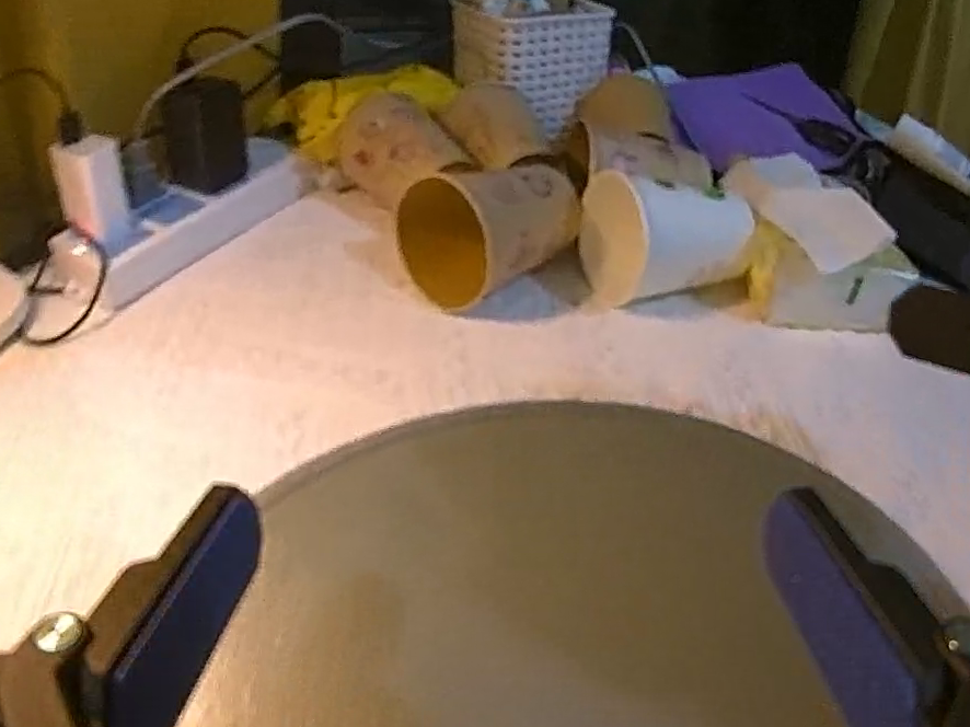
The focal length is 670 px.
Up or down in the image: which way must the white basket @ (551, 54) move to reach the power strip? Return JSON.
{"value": "down"}
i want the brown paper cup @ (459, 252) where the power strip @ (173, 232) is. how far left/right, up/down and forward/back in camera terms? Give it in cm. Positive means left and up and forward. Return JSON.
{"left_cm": 17.0, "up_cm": 1.4, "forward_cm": -0.6}
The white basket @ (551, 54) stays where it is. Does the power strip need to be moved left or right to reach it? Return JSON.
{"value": "right"}
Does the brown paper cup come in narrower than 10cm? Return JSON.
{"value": true}
